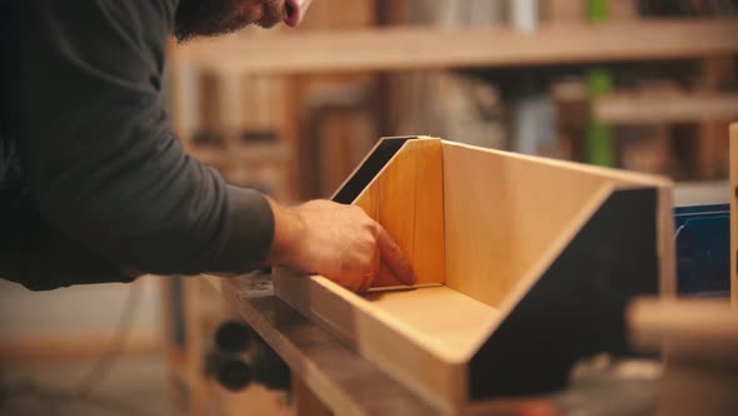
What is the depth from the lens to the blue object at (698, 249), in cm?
213.4
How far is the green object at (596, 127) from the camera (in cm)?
509.9
